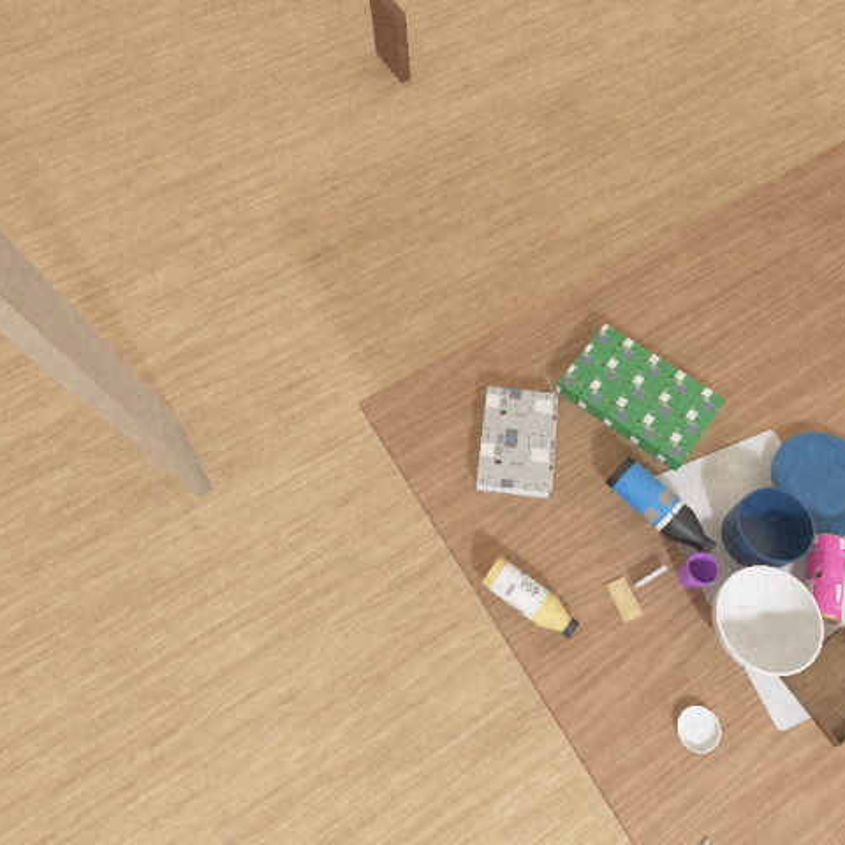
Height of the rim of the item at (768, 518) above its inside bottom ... 3 inches
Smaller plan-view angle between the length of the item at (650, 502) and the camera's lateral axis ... 47°
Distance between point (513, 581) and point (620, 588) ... 7 inches
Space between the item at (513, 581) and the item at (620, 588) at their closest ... 3 inches
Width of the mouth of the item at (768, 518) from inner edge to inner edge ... 4 inches
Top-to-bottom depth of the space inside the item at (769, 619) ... 3 inches
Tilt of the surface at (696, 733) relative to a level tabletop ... 1°
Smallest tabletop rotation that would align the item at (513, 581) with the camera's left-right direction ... 38°
